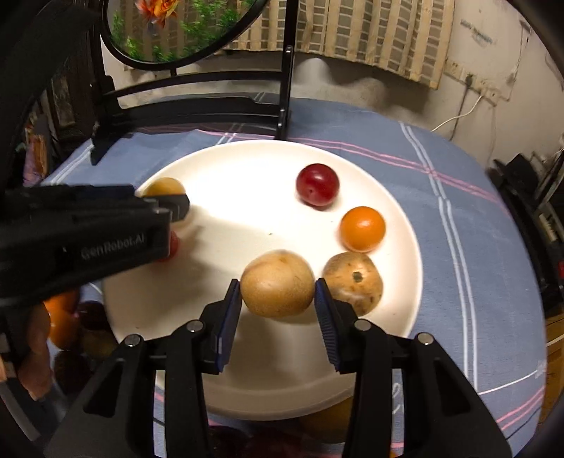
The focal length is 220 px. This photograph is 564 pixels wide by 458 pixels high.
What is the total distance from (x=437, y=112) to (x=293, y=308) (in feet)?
3.377

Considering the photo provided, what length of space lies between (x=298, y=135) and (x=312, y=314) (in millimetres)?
249

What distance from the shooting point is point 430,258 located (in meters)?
0.170

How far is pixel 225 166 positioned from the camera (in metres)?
0.227

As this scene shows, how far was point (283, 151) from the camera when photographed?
232mm

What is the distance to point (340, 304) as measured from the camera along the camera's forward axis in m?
0.094

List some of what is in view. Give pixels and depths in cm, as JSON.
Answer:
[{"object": "matte tan oval fruit", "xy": [278, 283], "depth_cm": 10.1}]

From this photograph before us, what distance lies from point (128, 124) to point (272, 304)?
41.0 centimetres

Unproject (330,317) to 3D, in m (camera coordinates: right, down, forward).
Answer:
(0.022, 0.037, 0.085)

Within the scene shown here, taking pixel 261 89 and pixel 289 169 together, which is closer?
pixel 289 169

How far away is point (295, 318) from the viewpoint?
140mm

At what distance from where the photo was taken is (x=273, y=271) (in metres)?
0.104

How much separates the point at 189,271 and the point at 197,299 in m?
0.026

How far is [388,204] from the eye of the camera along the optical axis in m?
0.183

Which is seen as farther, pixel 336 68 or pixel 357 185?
pixel 336 68

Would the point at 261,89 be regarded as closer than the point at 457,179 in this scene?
No

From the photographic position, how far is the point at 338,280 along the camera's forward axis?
0.423 feet

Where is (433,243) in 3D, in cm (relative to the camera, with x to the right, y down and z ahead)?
(15.7, 1.4, 18.0)
